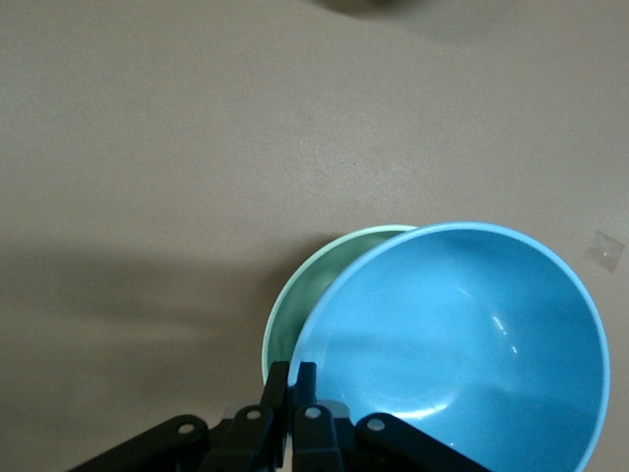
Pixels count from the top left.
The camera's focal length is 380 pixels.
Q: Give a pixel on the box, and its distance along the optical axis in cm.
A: I can't find the box in this picture.
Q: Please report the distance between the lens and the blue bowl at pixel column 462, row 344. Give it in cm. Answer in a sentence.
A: Relative to the camera, the blue bowl at pixel column 462, row 344 sits at a depth of 17.1 centimetres.
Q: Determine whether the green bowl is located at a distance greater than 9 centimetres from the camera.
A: Yep.
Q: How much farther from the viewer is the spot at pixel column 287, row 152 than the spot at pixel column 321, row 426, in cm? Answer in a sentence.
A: Compared with the spot at pixel column 321, row 426, the spot at pixel column 287, row 152 is farther from the lens by 12.5 centimetres.
